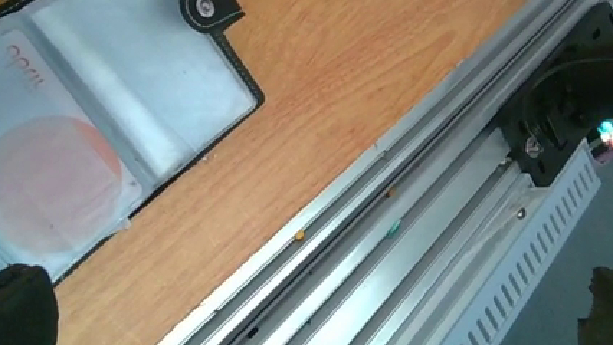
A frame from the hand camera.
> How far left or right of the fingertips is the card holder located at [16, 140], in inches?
4.6 inches to the left
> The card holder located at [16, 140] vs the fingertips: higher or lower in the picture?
higher
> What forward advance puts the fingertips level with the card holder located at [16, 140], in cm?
roughly 11.5 centimetres
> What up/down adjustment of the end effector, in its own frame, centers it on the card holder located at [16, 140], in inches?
1.4 inches down
